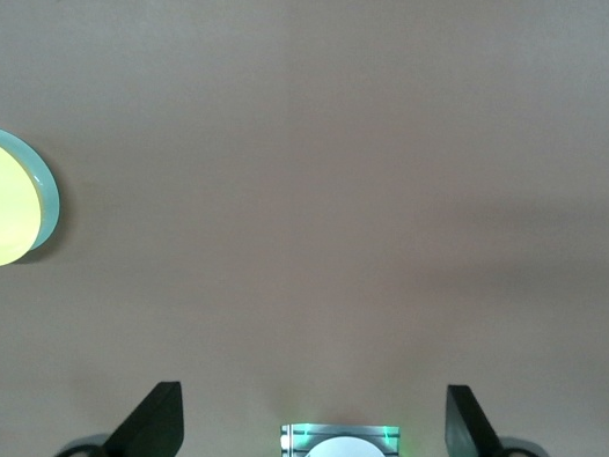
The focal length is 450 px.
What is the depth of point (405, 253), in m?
0.64
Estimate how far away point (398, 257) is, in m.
0.64
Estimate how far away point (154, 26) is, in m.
0.55
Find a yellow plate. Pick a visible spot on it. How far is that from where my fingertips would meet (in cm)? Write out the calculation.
Where the fingertips would meet: pixel (319, 396), depth ≈ 16.4 cm
Yellow plate: pixel (7, 201), depth ≈ 57.5 cm
Forward = object depth - fingertip depth = 57.5 - 16.4 = 41.1 cm
Right of the fingertips ≈ -43.2 cm
Down from the fingertips ≈ -10.0 cm
Straight-line distance = √(forward² + right² + down²) = √(41.1² + (-43.2)² + (-10.0)²) = 60.5 cm
